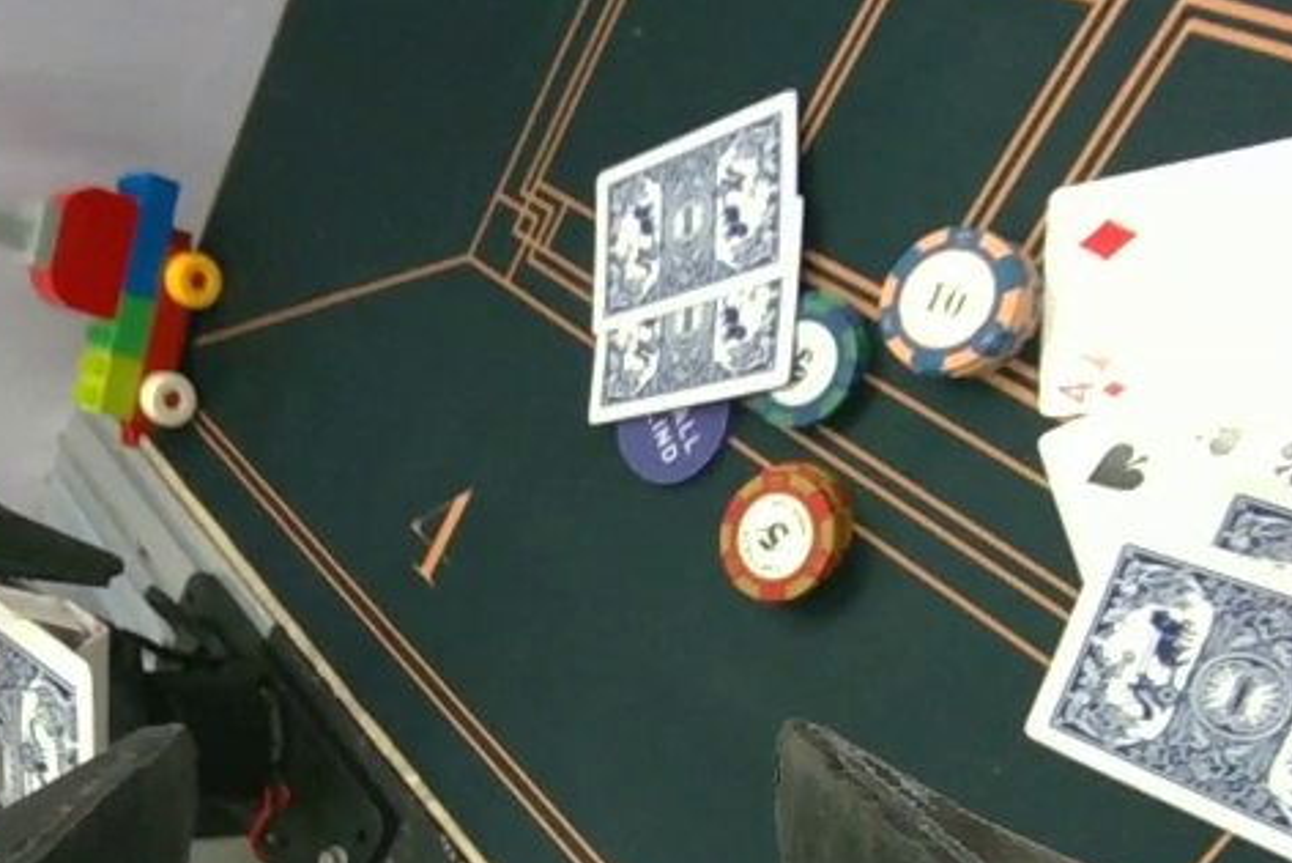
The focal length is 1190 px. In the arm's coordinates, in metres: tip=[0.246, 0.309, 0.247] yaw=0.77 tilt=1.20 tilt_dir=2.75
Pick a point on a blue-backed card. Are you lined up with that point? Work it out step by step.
Blue-backed card: at (1252, 691)
Where the gripper would land if lowered straight down: (1123, 836)
Error right in the picture ≈ 0.034 m
Error up in the picture ≈ 0.034 m
Picture right, in the arm's axes = (cos(yaw), sin(yaw)) = (cos(0.77), sin(0.77)) = (0.718, 0.696)
Picture up, in the arm's axes = (-sin(yaw), cos(yaw)) = (-0.696, 0.718)
Move = error right × picture right + error up × picture up = 0.034 × (0.718, 0.696) + 0.034 × (-0.696, 0.718) = (0.001, 0.048) m
Target = tip + move = (0.246, 0.309) + (0.001, 0.048) = (0.247, 0.357) m
Distance to move = √(0.001² + 0.048²) = 0.048 m
Lined up (within 0.02 m)? 0.048 ≥ 0.02, so no
